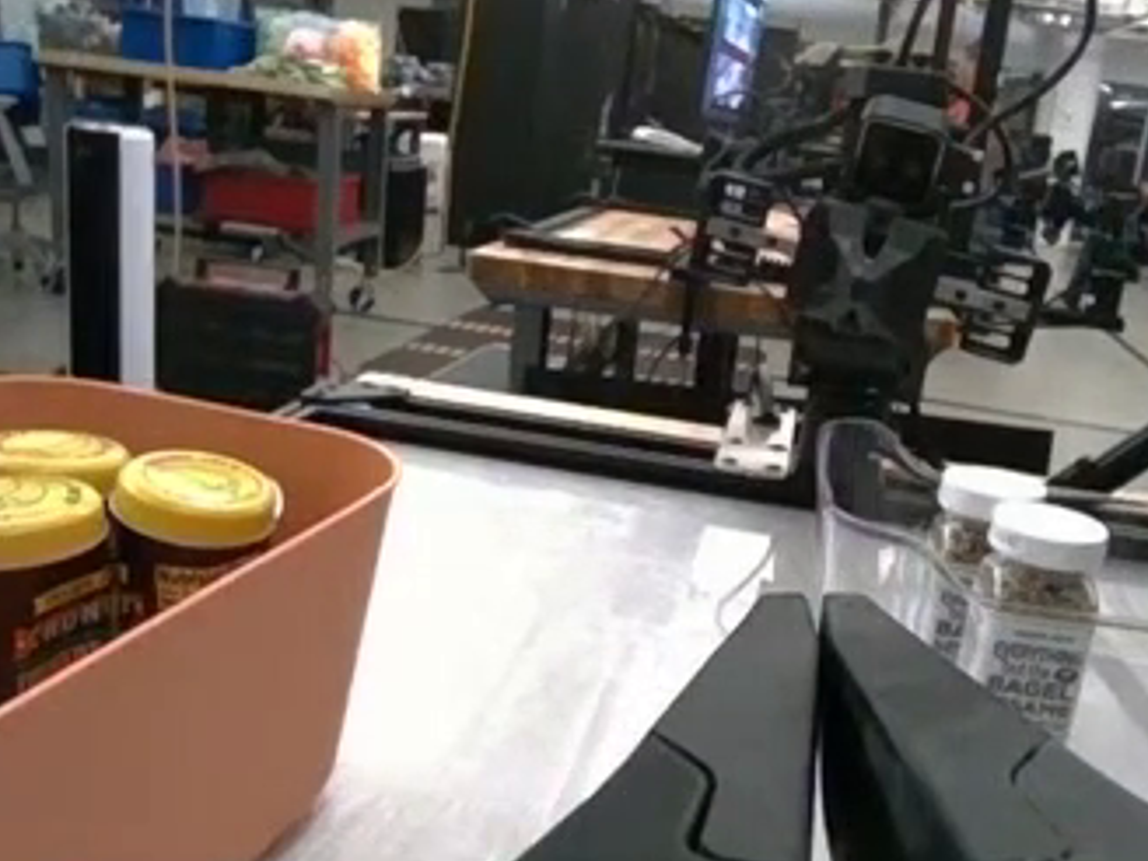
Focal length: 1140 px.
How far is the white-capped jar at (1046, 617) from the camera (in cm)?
43.0
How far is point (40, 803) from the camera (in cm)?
23.4
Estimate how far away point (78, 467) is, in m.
0.365
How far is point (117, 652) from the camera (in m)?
0.241
